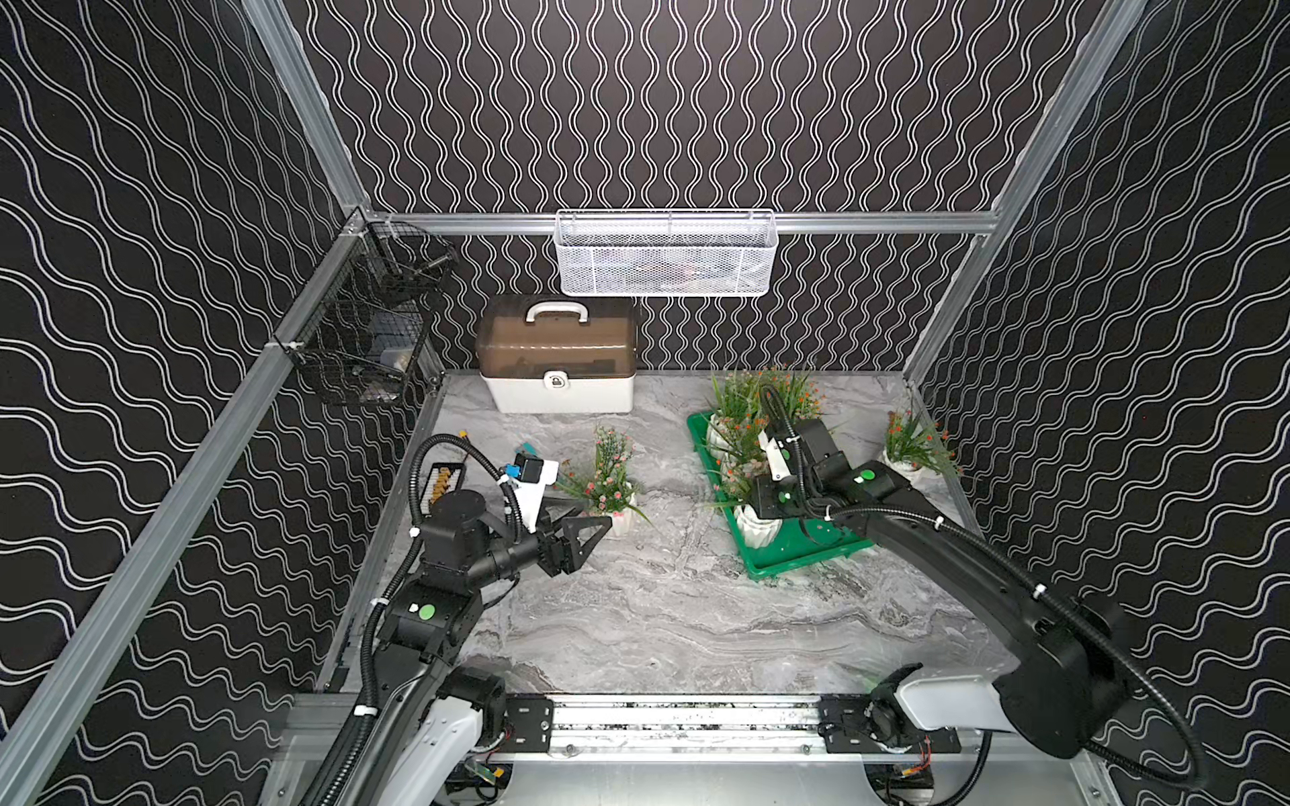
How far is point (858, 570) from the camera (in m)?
0.917
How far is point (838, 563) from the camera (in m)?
0.924
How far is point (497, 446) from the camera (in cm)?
110.4
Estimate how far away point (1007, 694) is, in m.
0.457
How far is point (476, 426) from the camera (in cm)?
112.4
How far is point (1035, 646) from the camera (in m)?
0.425
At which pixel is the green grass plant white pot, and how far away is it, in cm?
(738, 405), 101.2 cm
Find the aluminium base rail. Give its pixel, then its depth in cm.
(662, 719), 77.1 cm
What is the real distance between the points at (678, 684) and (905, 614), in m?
0.410
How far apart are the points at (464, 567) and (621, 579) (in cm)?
42.1
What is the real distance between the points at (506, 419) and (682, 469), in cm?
41.7
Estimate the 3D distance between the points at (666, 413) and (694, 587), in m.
0.408
